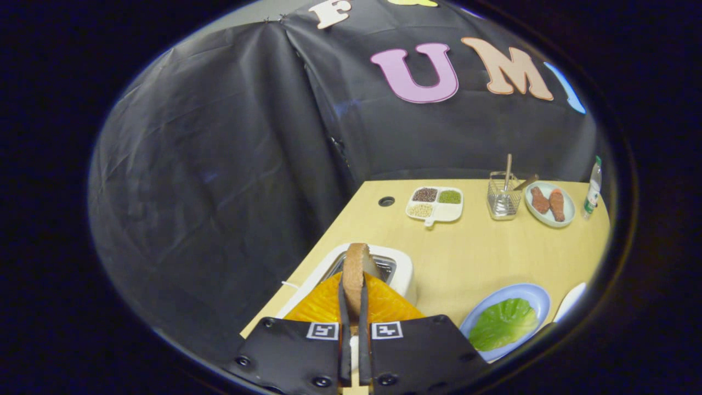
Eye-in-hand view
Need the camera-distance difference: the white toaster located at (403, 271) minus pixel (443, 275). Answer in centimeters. -14.0 cm
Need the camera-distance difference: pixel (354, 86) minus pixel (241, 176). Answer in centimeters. 13.6 cm
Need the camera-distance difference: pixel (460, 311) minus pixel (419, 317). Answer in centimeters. 16.0 cm
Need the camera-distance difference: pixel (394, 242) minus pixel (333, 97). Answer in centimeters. -24.7 cm
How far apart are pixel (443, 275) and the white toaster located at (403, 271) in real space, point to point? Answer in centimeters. 21.0 cm
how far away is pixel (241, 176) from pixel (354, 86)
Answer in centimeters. 64.5 cm
